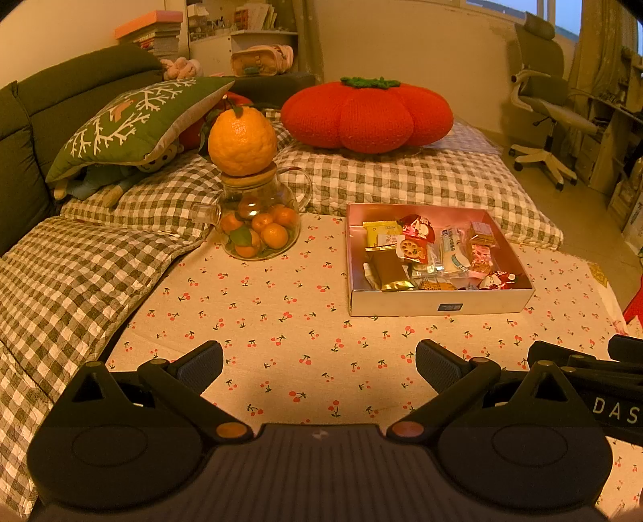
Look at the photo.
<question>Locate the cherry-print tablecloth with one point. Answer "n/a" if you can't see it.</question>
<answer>(x=281, y=321)</answer>
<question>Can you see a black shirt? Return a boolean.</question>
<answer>False</answer>
